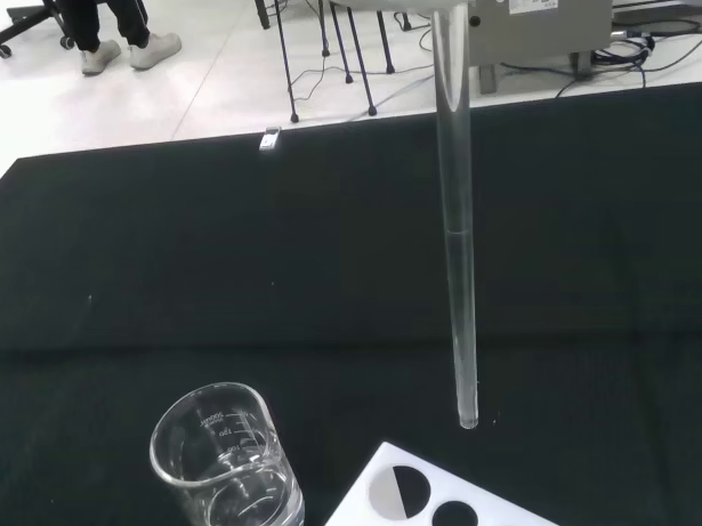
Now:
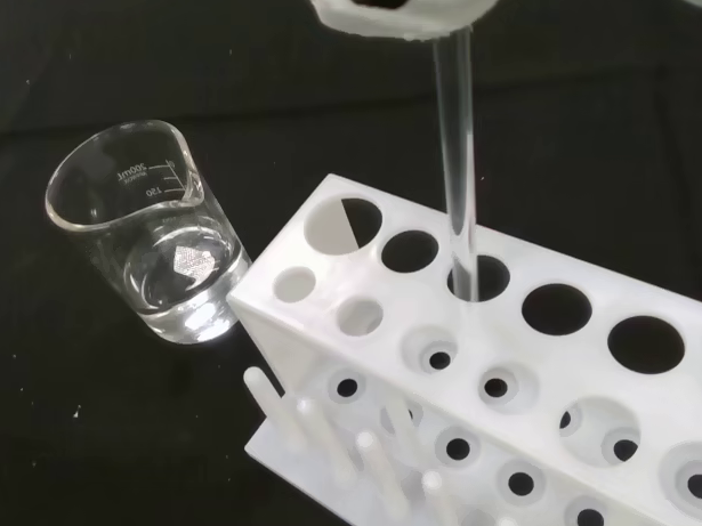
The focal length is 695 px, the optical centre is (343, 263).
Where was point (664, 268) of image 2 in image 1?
[649, 519]
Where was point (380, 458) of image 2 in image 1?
out of view
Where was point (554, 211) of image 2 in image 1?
[556, 459]
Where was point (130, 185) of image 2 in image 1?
[209, 428]
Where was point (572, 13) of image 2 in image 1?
[559, 275]
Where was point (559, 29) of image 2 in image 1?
[550, 289]
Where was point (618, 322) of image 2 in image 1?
out of view
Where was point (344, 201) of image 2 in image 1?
[395, 468]
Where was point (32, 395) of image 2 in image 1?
out of view
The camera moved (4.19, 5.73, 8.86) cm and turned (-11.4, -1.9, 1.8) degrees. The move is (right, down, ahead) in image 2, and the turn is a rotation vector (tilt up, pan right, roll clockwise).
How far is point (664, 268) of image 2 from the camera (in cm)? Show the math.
In image 1: (649, 519)
Lens distortion: small
Without the rotation = (649, 519) rotated by (11.4, 1.9, -1.8) degrees = (666, 364)
Disparity in y = 364 - 268 = 96 px
Pixels from centre = 364 - 263 = 101 px
Depth = (focal length · move down - pixels from centre · move ahead) / disparity = (695 · 5.73 - 101 · 8.86) / 96 = (3982.35 - 894.86) / 96 = 3087.49 / 96 = 32.2 cm
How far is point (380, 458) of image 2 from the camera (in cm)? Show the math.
In image 1: out of view, so can't triangulate
Depth ≈ 24.4 cm
